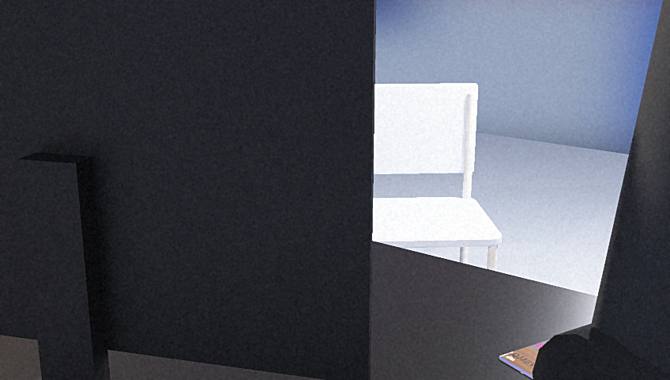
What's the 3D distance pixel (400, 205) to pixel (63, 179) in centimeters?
In the real scene, pixel (400, 205) and pixel (63, 179) are separated by 211.7 centimetres, point to point.
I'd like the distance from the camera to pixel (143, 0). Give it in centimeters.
The camera is separated from pixel (143, 0) by 66.4 centimetres.
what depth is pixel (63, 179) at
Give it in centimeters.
Along the camera's viewing axis, pixel (63, 179) is 69.7 centimetres out.
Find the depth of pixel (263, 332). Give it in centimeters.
By my estimate, pixel (263, 332) is 71.8 centimetres from the camera.
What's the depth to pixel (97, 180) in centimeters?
The photo places pixel (97, 180) at a depth of 72.0 centimetres.
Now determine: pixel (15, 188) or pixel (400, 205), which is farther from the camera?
Between pixel (15, 188) and pixel (400, 205), the greater distance from the camera belongs to pixel (400, 205).
